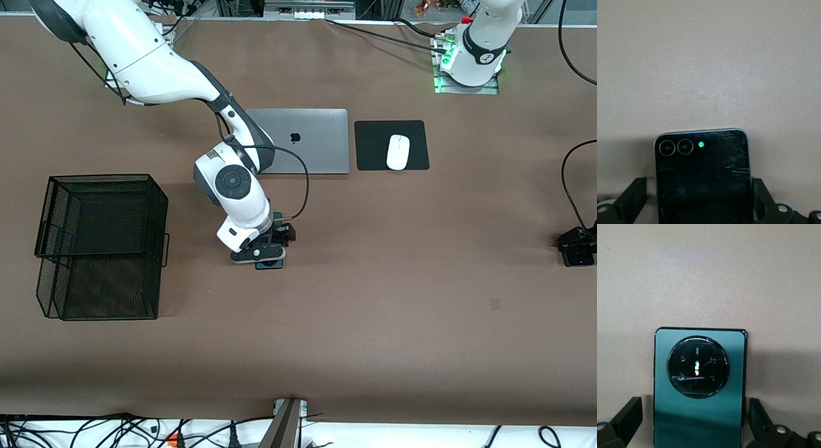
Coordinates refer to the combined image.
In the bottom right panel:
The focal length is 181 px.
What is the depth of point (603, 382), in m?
0.158
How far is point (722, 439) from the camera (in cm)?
14.0
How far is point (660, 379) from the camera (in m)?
0.143
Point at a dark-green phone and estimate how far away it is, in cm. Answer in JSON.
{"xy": [698, 410], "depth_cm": 14.1}
